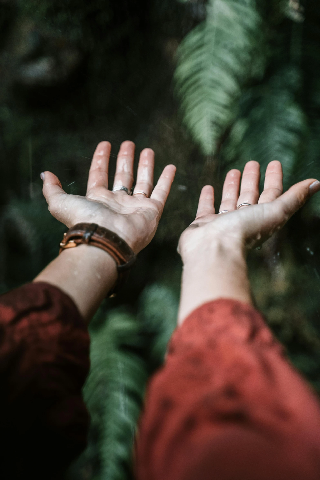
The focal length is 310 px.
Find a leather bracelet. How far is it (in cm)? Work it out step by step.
Location: (105, 244)
Endpoints: (71, 227), (130, 268)
Size in pixels = √((130 - 71)² + (268 - 227)²) = 72 px
True size ≈ 6.3 cm
Distance from the camera = focal length · true size / size in pixels = 310 · 6.3 / 72 = 27.1 cm
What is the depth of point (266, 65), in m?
0.384
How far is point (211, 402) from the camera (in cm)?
14.9
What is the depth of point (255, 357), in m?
0.162
